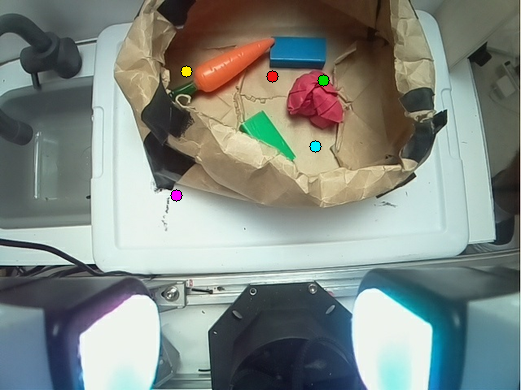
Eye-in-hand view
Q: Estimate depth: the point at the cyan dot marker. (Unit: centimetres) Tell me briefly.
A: It's 29.4 cm away.
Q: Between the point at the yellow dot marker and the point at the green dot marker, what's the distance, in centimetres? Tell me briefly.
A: That's roughly 15.2 cm.
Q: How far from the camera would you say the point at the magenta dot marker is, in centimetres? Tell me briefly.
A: 30.6 cm, roughly.
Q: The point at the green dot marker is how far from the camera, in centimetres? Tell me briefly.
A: The camera is 26.4 cm from the point at the green dot marker.
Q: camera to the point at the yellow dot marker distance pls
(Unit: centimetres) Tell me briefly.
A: 30.2 cm from the camera.
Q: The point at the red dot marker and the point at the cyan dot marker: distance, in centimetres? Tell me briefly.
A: My estimate is 9.3 cm.
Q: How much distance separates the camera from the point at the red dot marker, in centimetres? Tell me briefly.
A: Roughly 30.0 cm from the viewpoint.
